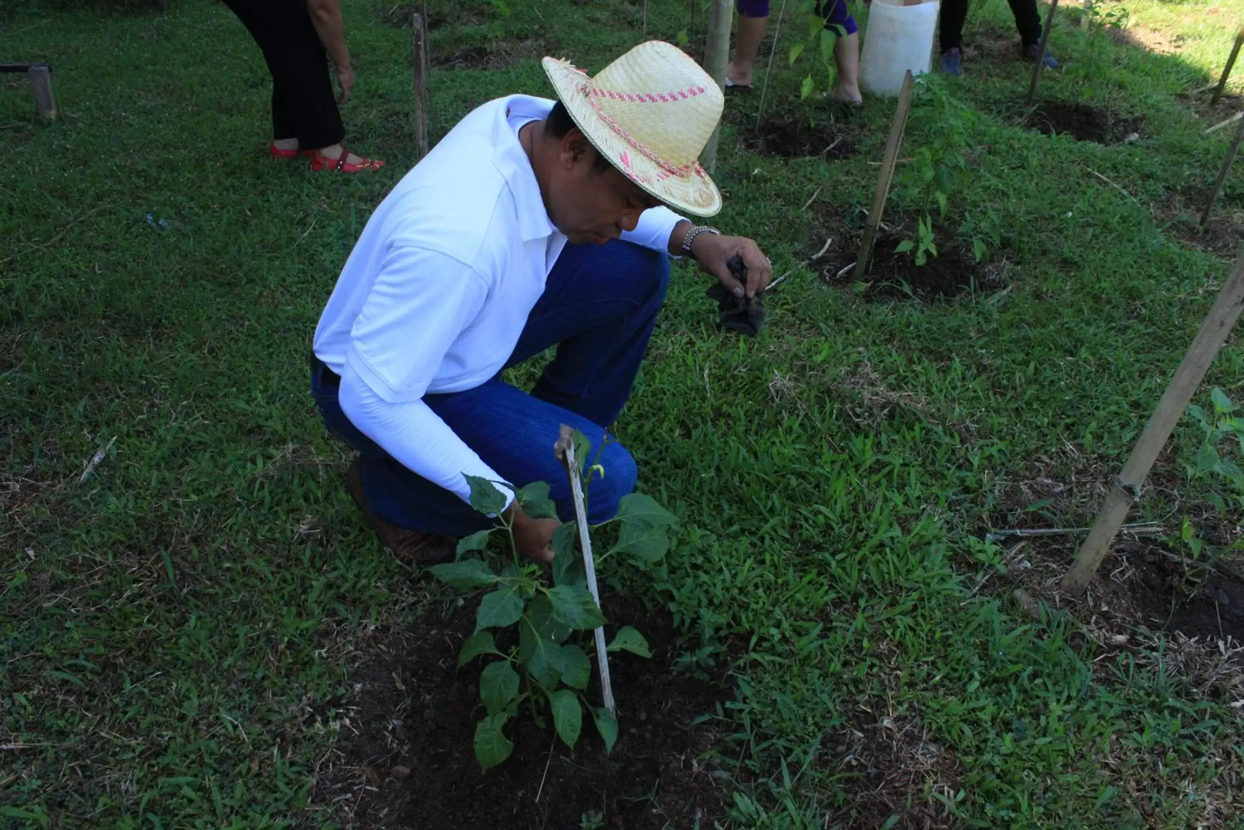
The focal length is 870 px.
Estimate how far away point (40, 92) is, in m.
4.246
